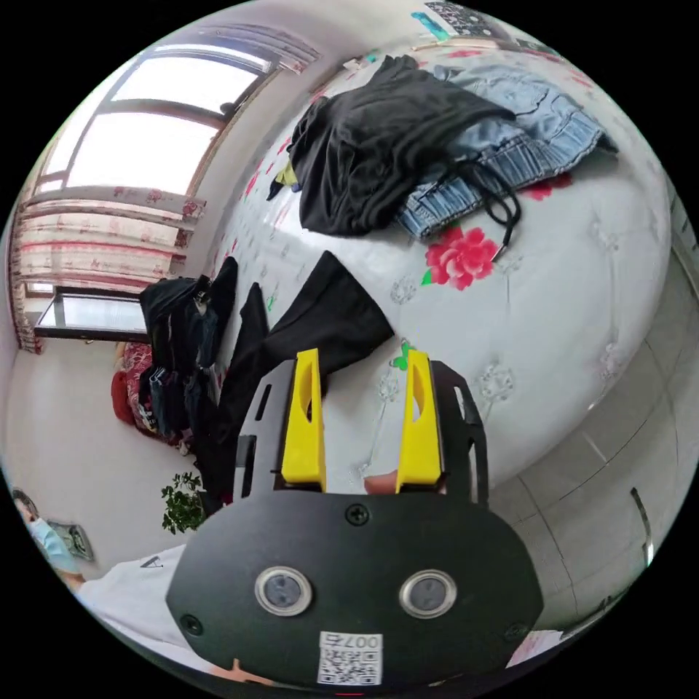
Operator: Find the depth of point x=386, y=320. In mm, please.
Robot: 281 millimetres
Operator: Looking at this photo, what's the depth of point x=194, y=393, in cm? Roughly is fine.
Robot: 101 centimetres
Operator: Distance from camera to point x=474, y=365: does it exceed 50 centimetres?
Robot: no
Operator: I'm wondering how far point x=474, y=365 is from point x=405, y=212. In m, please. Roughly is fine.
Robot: 0.23 metres
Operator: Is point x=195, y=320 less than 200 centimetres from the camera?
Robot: yes
